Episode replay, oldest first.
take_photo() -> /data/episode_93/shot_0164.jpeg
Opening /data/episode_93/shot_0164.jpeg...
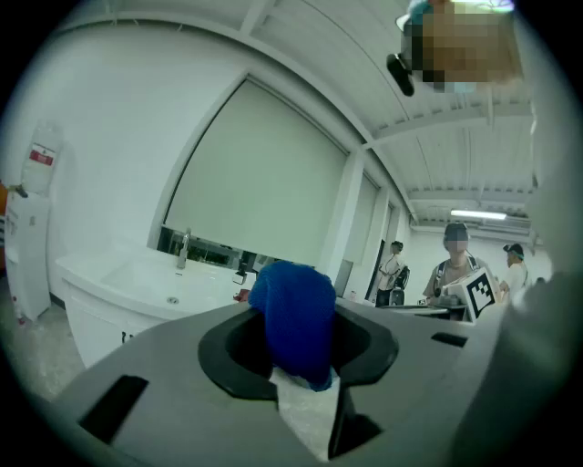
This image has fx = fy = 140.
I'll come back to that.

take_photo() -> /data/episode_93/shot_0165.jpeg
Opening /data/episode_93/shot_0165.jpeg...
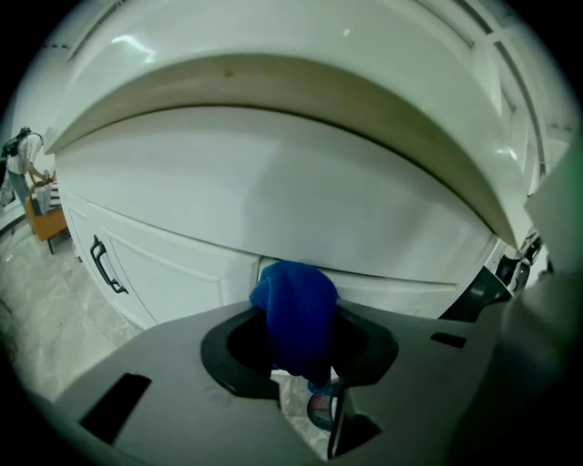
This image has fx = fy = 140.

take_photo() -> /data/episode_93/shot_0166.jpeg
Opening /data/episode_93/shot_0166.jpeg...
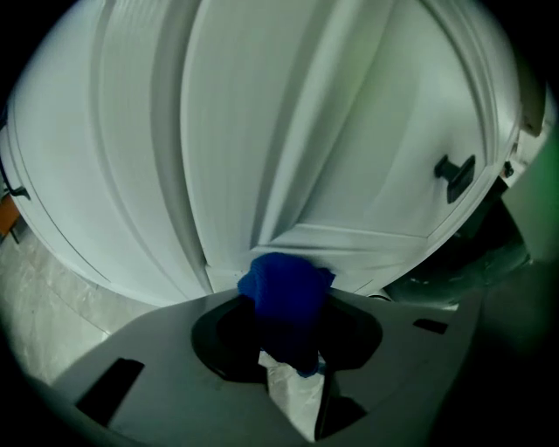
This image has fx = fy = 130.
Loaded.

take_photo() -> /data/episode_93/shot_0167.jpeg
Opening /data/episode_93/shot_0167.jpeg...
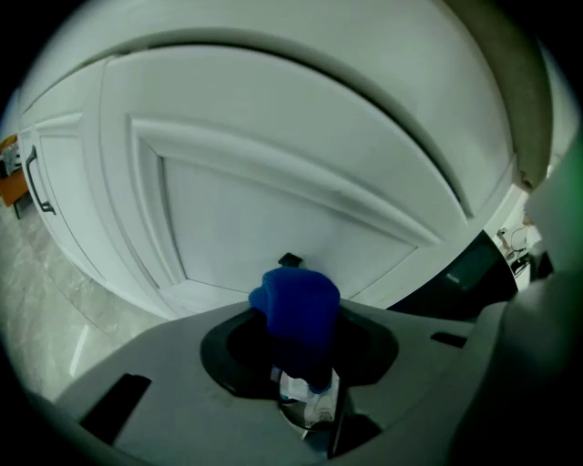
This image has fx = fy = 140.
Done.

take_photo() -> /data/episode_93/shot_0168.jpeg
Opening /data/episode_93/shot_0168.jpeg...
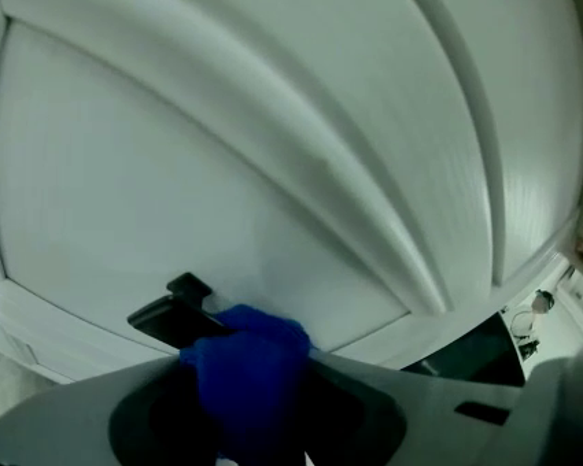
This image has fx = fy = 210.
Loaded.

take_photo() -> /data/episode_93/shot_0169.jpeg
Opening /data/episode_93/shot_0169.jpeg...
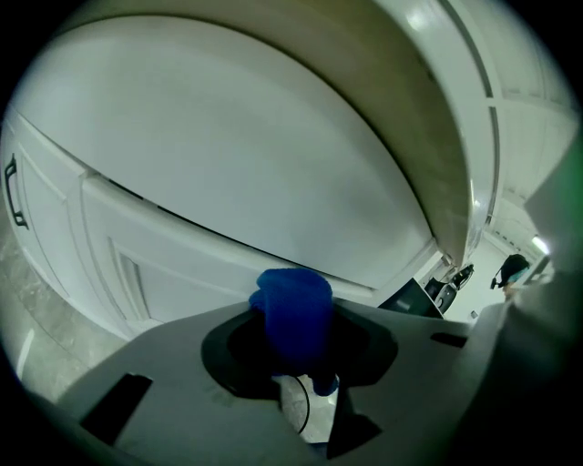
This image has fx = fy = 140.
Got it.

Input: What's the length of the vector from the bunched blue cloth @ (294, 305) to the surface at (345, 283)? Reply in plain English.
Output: 0.07 m
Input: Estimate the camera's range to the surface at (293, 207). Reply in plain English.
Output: It's about 0.07 m away.
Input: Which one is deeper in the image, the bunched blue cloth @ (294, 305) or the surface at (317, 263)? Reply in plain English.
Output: That's the surface at (317, 263).
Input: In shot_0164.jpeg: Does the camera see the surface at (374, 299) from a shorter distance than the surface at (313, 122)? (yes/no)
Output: no
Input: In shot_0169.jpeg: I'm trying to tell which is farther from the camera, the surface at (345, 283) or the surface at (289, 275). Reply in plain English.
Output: Looks like the surface at (345, 283).
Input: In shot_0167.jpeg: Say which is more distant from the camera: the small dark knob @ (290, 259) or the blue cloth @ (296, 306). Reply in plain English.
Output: The small dark knob lies farther out.
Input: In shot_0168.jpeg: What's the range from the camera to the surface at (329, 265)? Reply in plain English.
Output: Maybe 0.07 m.
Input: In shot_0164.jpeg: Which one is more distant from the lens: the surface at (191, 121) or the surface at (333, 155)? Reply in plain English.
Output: The surface at (333, 155) is further.
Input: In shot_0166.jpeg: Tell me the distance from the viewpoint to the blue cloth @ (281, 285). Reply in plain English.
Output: I'd say 0.07 m.
